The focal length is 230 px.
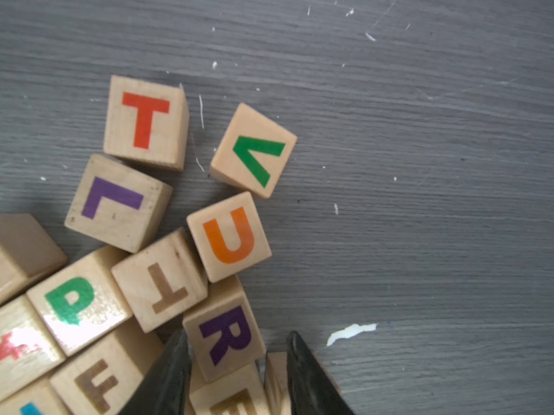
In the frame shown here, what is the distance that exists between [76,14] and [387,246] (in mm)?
202

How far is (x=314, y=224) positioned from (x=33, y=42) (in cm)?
16.5

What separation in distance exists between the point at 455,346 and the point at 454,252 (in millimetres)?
56

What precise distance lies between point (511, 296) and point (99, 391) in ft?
0.788

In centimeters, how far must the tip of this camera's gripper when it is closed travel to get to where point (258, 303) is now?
3.5

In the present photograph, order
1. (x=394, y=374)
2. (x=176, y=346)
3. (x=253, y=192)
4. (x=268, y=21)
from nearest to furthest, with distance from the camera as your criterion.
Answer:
1. (x=176, y=346)
2. (x=253, y=192)
3. (x=268, y=21)
4. (x=394, y=374)

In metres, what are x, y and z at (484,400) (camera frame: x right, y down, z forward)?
(0.134, 0.118, 0.170)

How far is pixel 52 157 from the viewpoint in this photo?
101 mm

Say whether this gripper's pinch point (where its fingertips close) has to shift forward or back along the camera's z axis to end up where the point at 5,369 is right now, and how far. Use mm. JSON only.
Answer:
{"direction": "back", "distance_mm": 19}

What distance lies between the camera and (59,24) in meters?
0.100

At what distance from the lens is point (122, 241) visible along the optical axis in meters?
0.085

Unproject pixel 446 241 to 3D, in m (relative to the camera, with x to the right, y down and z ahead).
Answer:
(0.104, 0.020, 0.159)

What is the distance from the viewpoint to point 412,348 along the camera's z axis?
156 millimetres

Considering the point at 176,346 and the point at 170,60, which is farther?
the point at 170,60

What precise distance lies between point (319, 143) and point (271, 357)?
0.114 metres

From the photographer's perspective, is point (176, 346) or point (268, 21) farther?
point (268, 21)

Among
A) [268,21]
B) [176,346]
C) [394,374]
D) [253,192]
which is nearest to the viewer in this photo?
[176,346]

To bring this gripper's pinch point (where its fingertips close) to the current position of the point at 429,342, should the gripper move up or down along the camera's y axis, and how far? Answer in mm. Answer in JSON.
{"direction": "down", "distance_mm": 28}

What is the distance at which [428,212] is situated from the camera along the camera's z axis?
155mm

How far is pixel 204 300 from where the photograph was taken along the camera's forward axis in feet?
0.327

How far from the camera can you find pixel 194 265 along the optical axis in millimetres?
94

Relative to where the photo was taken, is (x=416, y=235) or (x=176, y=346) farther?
(x=416, y=235)

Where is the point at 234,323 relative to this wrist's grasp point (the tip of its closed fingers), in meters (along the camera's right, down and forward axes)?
(-0.007, -0.005, 0.002)

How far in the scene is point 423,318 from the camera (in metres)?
0.157

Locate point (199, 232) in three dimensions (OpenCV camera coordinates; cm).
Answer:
(-3.3, 1.0, 9.3)

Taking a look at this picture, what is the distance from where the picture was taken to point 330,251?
0.140 meters

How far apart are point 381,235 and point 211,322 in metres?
0.108
